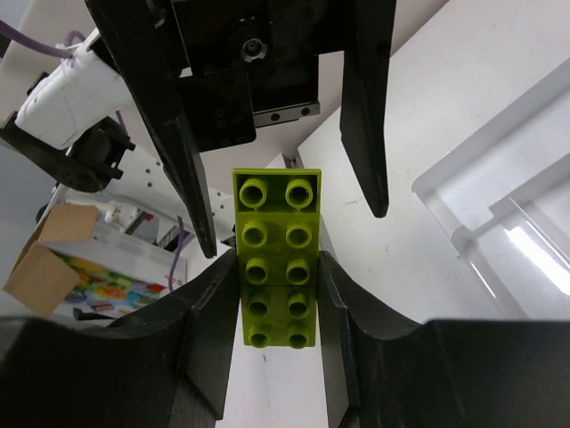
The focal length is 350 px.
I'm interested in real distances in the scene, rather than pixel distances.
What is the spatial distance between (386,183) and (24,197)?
7.742 ft

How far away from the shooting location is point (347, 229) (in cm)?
59.1

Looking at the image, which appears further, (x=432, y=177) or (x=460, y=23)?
(x=460, y=23)

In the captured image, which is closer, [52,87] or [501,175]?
[52,87]

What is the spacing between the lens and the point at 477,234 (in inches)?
16.54

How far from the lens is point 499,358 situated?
3.2 centimetres

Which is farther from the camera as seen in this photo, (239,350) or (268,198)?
(239,350)

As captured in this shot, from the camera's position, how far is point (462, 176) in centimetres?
47.4

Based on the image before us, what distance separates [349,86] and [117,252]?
78.8 centimetres

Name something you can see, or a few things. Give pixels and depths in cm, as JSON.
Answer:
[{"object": "lime green lego", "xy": [276, 240], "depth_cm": 12.9}]

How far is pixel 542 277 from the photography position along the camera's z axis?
13.89 inches

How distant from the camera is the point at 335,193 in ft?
2.150

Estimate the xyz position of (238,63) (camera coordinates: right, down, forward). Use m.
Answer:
(-0.029, -0.079, 0.187)

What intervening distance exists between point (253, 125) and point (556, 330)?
0.197 metres

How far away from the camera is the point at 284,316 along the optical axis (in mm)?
141

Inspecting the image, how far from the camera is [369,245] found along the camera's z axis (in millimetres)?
541

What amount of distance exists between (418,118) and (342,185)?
17.5 centimetres

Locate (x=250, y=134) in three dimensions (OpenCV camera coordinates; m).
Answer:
(-0.026, -0.048, 0.217)
